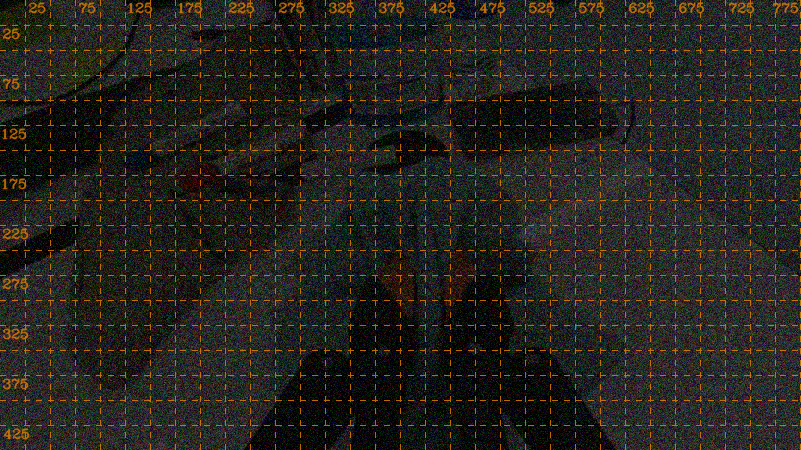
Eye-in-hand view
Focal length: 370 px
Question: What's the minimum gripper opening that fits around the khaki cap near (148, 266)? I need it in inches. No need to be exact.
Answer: approximately 11 inches

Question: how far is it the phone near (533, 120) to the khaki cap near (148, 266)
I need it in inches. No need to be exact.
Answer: approximately 14 inches

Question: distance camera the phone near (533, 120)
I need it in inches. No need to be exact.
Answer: approximately 15 inches

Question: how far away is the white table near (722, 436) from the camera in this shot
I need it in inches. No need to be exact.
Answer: approximately 9 inches

